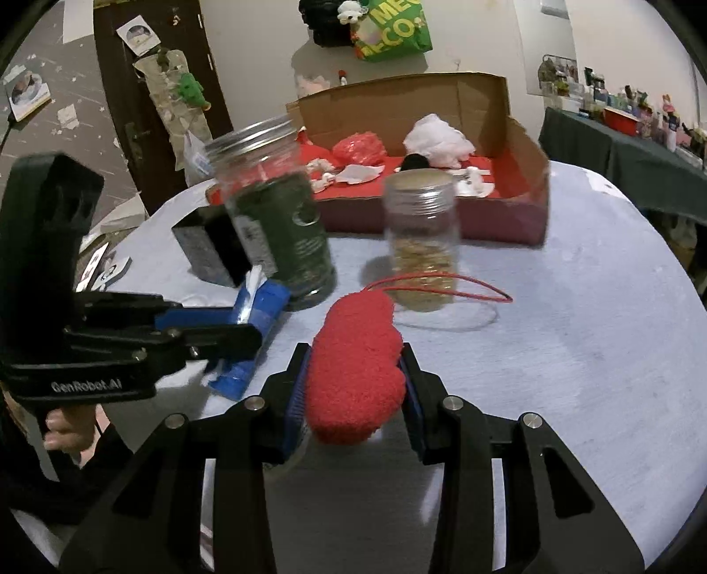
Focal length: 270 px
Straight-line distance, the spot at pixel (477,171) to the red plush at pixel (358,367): 286 mm.
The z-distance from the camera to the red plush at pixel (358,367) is 93 mm.
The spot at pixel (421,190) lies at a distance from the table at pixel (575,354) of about 126 mm.
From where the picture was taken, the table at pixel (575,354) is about 111 mm away.
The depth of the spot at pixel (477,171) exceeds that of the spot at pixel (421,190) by 154 mm.
